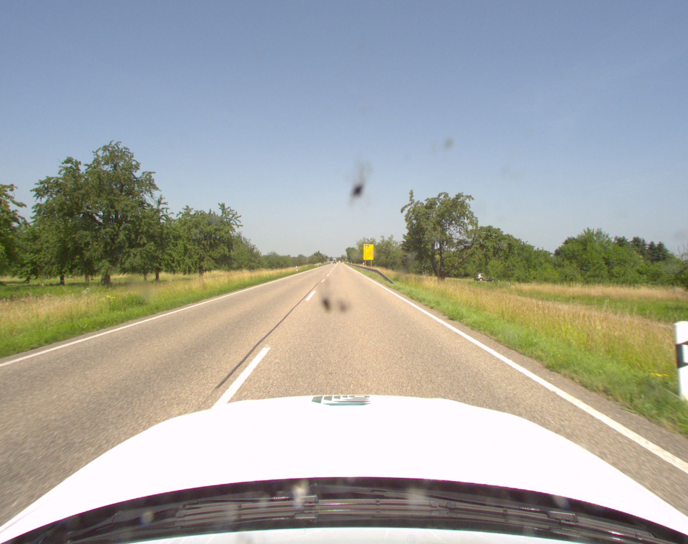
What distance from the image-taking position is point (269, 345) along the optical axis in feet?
21.3

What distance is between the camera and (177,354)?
583 centimetres

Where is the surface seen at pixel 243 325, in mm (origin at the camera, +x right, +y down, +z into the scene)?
(-2424, 1255, 8592)

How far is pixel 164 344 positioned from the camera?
660cm

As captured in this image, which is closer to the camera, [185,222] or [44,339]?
[44,339]

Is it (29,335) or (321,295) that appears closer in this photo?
(29,335)

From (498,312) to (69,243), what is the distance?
2920 centimetres

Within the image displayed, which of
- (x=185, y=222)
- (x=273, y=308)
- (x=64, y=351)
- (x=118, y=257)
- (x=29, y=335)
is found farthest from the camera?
(x=185, y=222)

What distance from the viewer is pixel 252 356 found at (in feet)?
18.7

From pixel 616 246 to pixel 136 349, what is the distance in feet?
299

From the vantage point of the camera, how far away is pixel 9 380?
4.57 metres

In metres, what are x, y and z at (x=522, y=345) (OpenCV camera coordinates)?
(3.00, 1.21, 6.13)

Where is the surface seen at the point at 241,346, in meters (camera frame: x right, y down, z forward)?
(-1.84, 1.31, 6.40)

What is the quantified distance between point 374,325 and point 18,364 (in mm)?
6391

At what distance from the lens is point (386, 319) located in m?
9.27

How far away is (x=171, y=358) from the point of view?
18.5ft

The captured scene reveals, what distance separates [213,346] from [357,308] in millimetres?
5799

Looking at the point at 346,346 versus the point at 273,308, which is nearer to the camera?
the point at 346,346

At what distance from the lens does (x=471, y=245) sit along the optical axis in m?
30.2

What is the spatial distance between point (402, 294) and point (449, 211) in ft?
37.6

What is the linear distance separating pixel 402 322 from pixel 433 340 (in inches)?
81.4

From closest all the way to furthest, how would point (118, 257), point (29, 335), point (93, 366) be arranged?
point (93, 366), point (29, 335), point (118, 257)

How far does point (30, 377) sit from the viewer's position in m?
4.68
